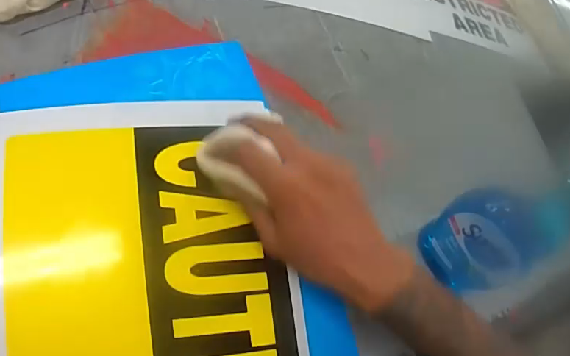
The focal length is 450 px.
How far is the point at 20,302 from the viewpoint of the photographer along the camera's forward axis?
0.283 meters

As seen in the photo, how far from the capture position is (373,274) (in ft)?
1.060

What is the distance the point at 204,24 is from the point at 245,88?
8.9 centimetres

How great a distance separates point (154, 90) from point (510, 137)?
18.71 inches

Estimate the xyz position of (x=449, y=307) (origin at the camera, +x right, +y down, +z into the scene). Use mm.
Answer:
(132, 94, 327)

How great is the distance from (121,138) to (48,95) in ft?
0.278

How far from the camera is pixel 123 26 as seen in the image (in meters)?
0.427

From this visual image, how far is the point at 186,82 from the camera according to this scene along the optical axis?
1.392 ft

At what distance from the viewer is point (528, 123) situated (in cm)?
61.9

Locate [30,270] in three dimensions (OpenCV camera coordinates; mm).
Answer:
(-192, 66, 298)

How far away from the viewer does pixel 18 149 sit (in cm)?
33.2

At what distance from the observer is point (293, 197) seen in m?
0.328

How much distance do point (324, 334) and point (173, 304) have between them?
0.432 feet

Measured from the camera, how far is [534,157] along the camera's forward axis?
59.3 centimetres

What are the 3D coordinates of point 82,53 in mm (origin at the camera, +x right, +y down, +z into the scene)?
(-189, -129, 399)

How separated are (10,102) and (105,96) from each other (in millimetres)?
88

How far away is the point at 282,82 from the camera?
46.5 centimetres
